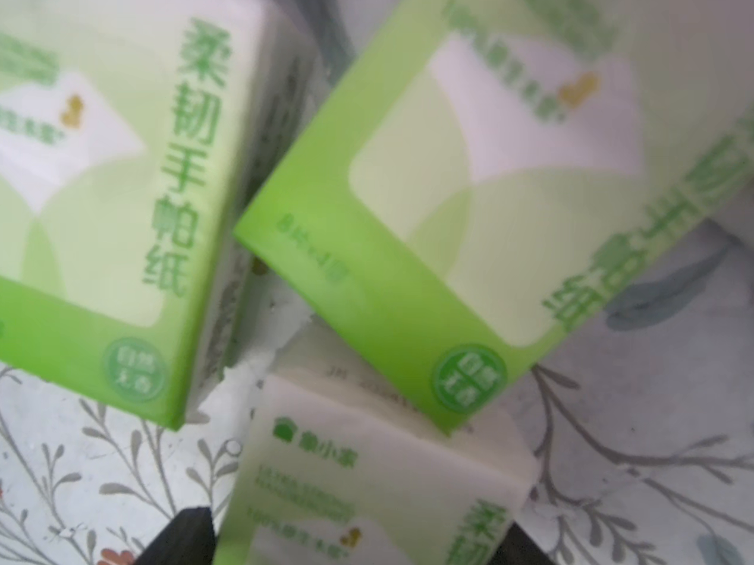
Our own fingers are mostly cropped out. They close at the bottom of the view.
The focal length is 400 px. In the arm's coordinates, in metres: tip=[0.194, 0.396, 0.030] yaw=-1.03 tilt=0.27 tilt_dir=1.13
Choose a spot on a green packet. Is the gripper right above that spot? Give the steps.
Green packet: at (362, 537)
Going straight down, the gripper lands at: (343, 534)
Offset right in the picture ≈ 0.005 m
Offset up in the picture ≈ 0.013 m
Picture right, in the arm's axes = (cos(yaw), sin(yaw)) = (cos(-1.03), sin(-1.03)) = (0.515, -0.857)
Picture up, in the arm's axes = (-sin(yaw), cos(yaw)) = (0.857, 0.515)
Move = offset right × picture right + offset up × picture up = 0.005 × (0.515, -0.857) + 0.013 × (0.857, 0.515) = (0.014, 0.002) m
Target = tip + move = (0.194, 0.396) + (0.014, 0.002) = (0.208, 0.398) m
Length of the move = √(0.014² + 0.002²) = 0.014 m
Lined up (within 0.02 m)? 0.014 < 0.02, so yes
